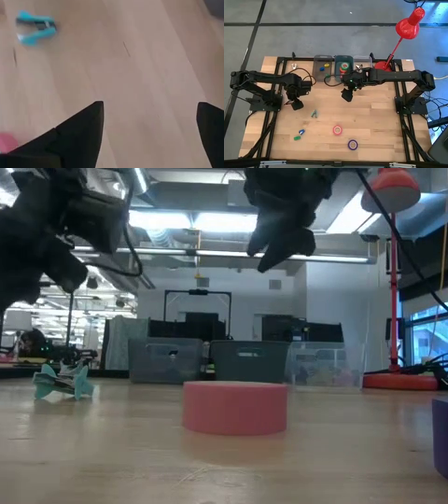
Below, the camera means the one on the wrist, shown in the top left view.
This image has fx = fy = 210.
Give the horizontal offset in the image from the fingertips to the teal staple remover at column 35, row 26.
6 in to the left.
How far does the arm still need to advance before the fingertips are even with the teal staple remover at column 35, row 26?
Roughly 9 in.
